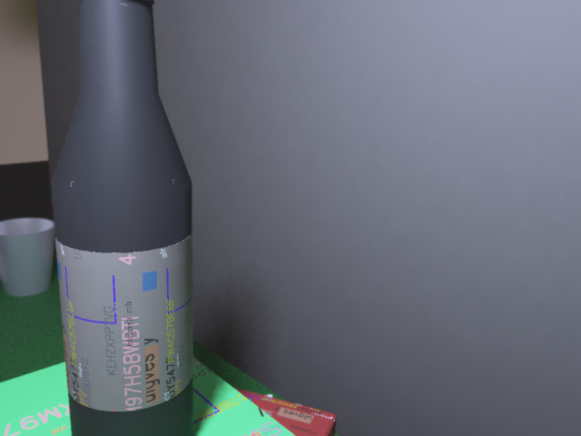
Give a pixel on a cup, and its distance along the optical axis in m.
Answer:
(26, 255), 0.610 m

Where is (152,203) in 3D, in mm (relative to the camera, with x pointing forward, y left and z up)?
(218, 57, 6)

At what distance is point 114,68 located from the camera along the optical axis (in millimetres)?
212

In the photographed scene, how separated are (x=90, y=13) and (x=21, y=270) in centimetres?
48.8

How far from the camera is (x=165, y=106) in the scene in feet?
2.103

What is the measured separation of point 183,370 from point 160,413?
2.2cm

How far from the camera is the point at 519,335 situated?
372 millimetres

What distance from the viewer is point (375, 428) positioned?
0.484m

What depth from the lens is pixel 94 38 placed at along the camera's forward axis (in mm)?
210

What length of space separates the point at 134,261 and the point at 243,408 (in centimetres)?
13.3

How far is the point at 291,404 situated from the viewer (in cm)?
37.0

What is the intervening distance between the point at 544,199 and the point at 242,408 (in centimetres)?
23.0

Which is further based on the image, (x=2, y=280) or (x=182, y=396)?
(x=2, y=280)

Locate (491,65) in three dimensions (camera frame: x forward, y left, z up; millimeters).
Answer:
(355, -134, 101)

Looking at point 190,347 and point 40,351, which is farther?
point 40,351

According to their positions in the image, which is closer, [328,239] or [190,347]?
[190,347]

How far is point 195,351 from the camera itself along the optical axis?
52.7 cm

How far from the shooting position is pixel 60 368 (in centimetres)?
34.0
